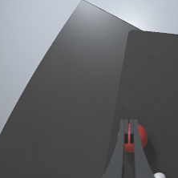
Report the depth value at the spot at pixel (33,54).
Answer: 132.4 cm
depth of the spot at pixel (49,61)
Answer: 51.3 cm
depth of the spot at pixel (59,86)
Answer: 49.6 cm
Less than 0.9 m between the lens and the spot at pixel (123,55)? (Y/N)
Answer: Y
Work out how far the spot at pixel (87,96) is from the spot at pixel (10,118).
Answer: 22.3 cm
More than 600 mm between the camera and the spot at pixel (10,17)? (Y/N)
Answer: Y
